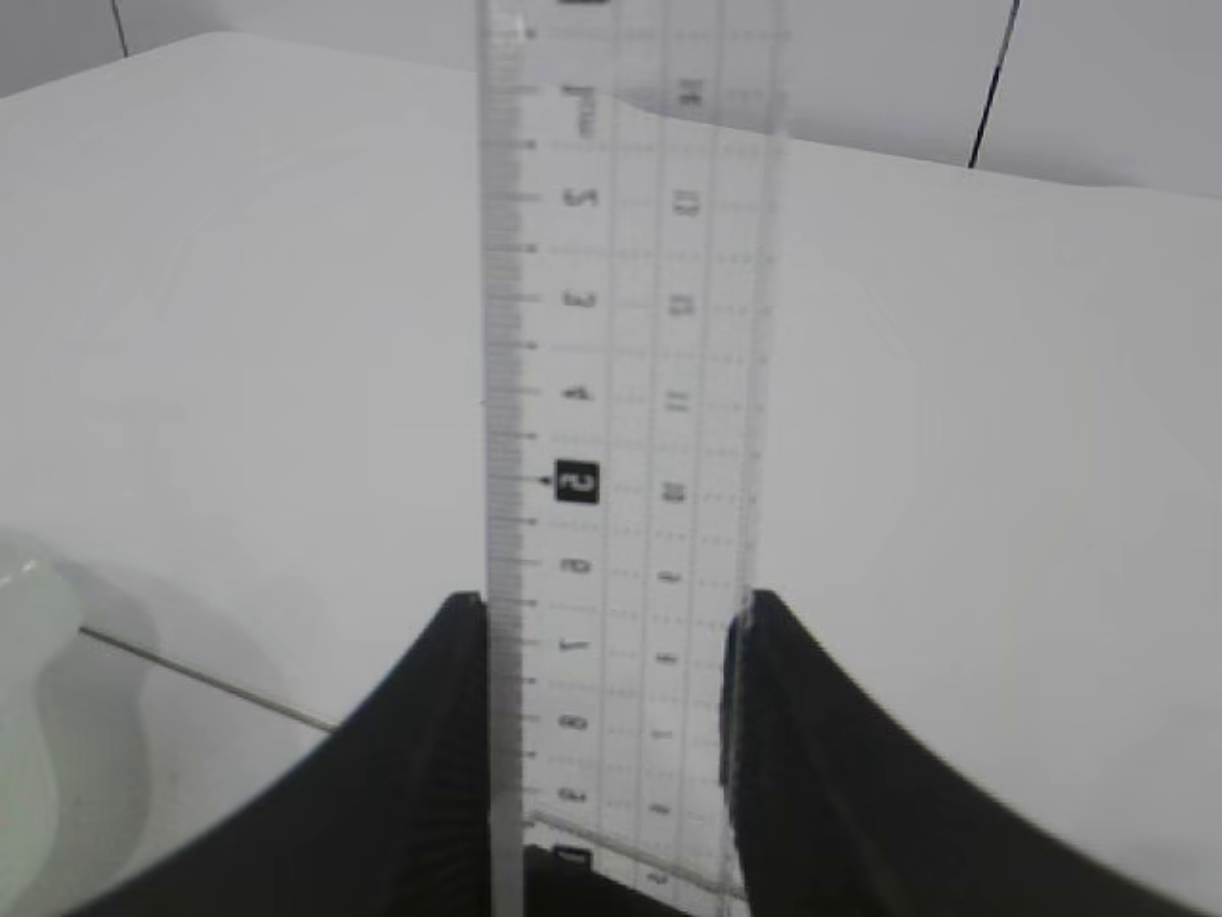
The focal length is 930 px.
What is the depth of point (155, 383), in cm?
42.3
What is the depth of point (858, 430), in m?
0.41
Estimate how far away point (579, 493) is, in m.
0.11
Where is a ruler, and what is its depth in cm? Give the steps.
Pixel: (631, 211)
Endpoints: (487, 458), (757, 458)
Span in the image = 757 − 487 = 270 px
Physical span ≈ 3.1 cm
Distance = focal length × physical span ÷ span in the image = 930 × 3.1 ÷ 270 = 10.7 cm
